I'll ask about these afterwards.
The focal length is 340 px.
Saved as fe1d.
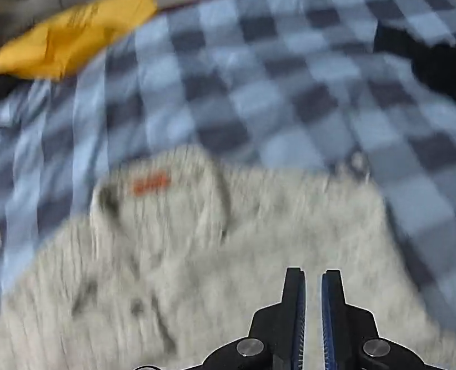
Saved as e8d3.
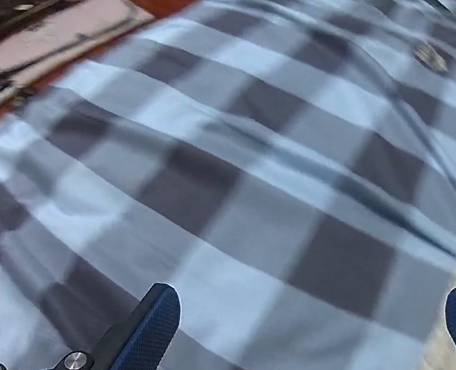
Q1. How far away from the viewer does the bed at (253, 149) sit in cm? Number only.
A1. 34.1

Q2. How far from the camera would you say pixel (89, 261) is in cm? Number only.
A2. 27.0

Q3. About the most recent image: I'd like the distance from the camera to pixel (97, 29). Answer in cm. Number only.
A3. 131.0

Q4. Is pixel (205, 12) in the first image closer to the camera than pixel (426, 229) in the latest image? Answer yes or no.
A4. no

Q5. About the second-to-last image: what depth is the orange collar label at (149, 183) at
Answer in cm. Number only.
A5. 48.3

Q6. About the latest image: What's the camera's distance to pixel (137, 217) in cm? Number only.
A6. 29.8

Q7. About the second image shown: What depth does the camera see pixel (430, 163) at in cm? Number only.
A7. 33.5

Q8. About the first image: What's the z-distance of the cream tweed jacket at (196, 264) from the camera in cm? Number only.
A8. 39.8

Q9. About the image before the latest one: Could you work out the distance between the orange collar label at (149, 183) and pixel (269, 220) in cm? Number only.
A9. 17.9

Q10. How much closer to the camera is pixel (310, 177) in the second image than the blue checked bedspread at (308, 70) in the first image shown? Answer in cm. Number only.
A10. 26.0

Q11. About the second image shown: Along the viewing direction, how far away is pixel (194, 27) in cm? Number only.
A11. 49.3

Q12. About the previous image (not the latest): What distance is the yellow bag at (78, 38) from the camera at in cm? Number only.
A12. 66.8

